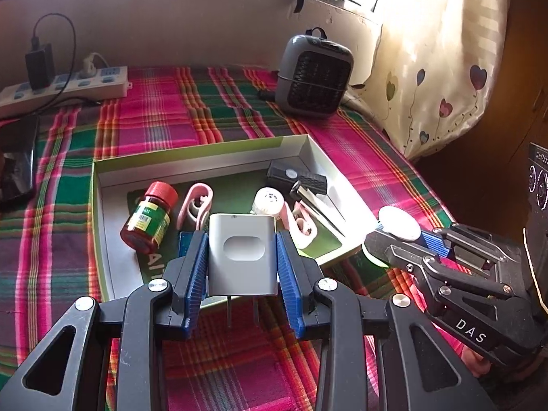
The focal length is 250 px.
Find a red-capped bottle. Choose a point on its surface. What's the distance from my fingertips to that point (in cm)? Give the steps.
Where the fingertips would meet: at (238, 238), depth ~ 13.1 cm
Red-capped bottle: at (149, 217), depth ~ 17.3 cm
Ahead = object depth - fingertip depth = 17.3 - 13.1 = 4.2 cm
Right of the fingertips ~ -6.6 cm
Down from the fingertips ~ -0.2 cm
Total distance = sqrt(ahead**2 + right**2 + down**2) = sqrt(4.2**2 + (-6.6)**2 + (-0.2)**2) = 7.8 cm
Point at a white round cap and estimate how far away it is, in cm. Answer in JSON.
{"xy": [268, 201], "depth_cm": 22.5}
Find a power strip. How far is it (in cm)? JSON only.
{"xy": [66, 90], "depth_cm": 29.4}
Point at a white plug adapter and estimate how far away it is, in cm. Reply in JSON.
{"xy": [242, 258], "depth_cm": 10.6}
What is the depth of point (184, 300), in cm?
7.5
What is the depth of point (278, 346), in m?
0.151
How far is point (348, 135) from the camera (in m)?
0.392
